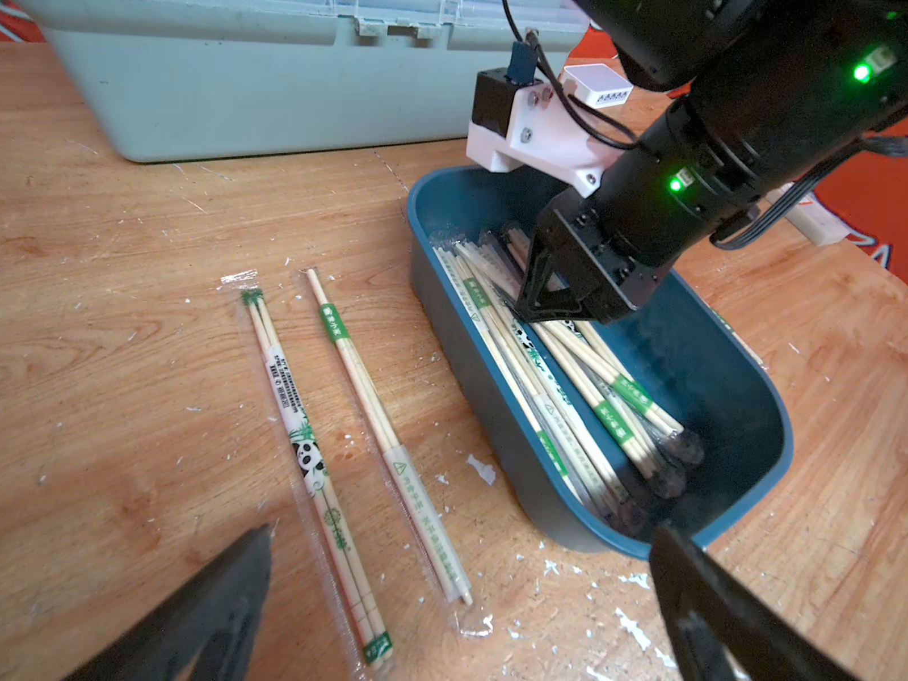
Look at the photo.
- State whether the gripper appears to the left or right of the dark blue storage box at pixel (x=731, y=378) in the photo.
- left
- For the gripper to distance itself from the paired disposable chopsticks at pixel (x=549, y=378), does it need to move left or right?
- left
